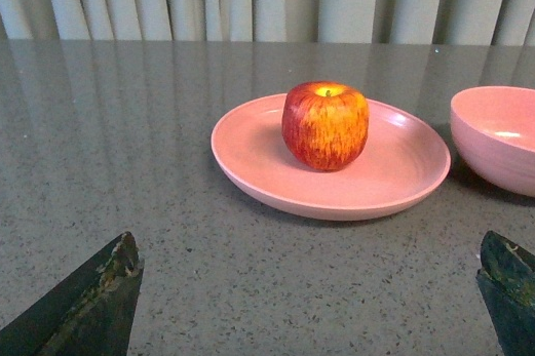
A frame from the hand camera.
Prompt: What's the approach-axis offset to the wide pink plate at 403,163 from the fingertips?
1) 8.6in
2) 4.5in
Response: 1

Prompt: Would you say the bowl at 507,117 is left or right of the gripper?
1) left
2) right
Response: 2

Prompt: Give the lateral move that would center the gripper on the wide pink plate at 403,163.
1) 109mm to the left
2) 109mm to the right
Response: 2

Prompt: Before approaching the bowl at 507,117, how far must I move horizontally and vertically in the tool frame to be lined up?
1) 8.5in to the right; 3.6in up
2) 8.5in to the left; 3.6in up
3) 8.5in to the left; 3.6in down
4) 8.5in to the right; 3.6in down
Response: 4

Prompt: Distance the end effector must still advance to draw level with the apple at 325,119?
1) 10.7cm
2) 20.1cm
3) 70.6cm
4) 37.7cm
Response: 2

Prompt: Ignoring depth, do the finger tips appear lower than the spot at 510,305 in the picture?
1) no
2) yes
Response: 1

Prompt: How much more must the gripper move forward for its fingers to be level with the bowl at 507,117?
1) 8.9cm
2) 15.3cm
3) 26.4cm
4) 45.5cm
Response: 3

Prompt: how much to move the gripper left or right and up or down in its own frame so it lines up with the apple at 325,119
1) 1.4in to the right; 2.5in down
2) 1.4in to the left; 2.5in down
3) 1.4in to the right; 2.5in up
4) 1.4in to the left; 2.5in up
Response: 1

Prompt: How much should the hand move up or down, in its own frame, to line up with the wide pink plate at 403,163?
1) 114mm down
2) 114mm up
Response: 1

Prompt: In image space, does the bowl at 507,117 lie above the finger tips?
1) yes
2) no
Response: 1

